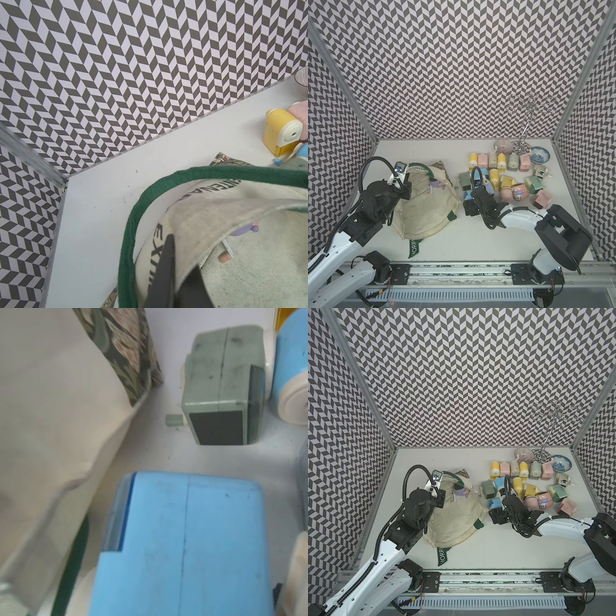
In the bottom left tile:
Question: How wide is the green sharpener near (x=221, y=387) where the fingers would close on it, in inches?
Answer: 2.3 in

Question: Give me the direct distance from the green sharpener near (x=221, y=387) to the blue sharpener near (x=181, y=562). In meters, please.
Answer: 0.123 m

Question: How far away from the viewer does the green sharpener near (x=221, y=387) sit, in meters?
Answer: 0.142 m

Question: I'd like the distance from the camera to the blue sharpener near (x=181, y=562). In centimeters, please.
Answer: 6.3 cm

